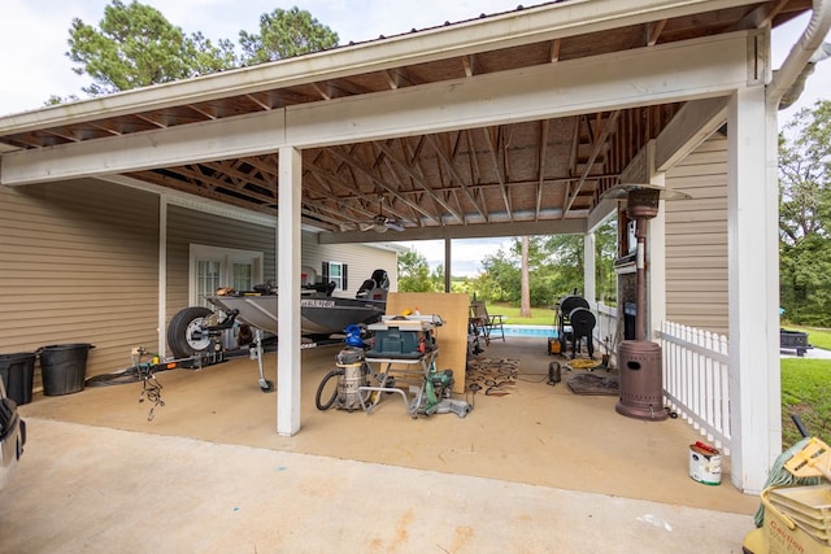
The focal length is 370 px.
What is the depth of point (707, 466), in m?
2.47
